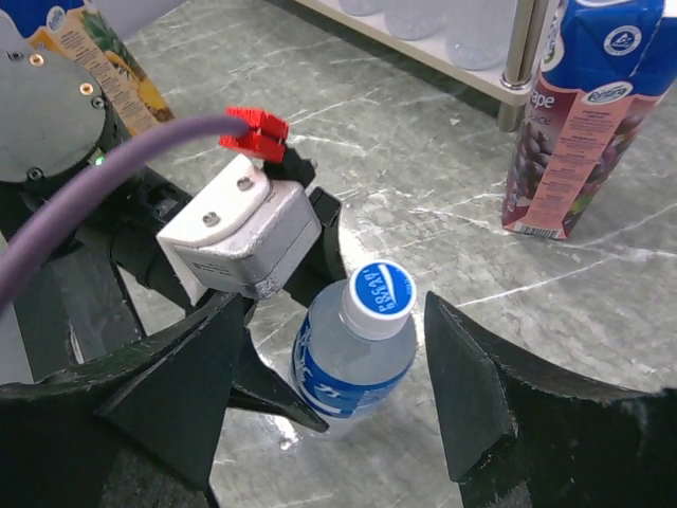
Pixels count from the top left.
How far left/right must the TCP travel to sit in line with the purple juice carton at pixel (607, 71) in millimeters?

To line the gripper up with the purple juice carton at pixel (607, 71), it needs to move 150 mm right.

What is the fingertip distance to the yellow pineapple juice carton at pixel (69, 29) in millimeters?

From the fingertips, the distance to the yellow pineapple juice carton at pixel (69, 29) comes to 435 mm.

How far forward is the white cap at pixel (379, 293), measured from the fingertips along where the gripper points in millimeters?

The fingertips would draw level with the white cap at pixel (379, 293) after a forward move of 17 mm.

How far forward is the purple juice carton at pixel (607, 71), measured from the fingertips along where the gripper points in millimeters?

The forward offset of the purple juice carton at pixel (607, 71) from the gripper's fingertips along the gripper's pointing direction is 144 mm.

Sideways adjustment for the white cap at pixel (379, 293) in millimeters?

The lateral offset of the white cap at pixel (379, 293) from the gripper fingertips is 19 mm right.

